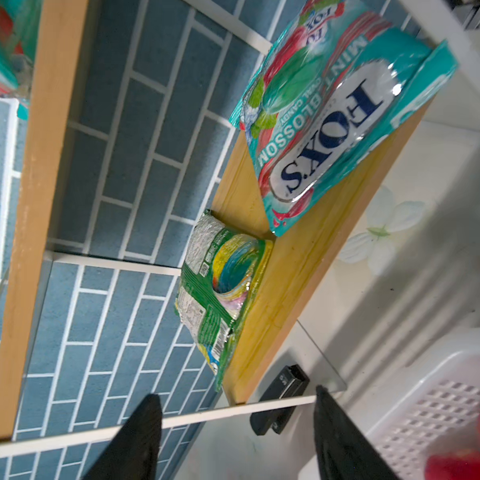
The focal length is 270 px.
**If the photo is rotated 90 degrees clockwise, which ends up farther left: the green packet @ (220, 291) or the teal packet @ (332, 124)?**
the green packet

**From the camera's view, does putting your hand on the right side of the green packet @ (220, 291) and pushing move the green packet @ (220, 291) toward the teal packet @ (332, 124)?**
no

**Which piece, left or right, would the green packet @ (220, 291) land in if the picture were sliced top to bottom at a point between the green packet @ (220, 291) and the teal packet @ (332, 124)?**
left

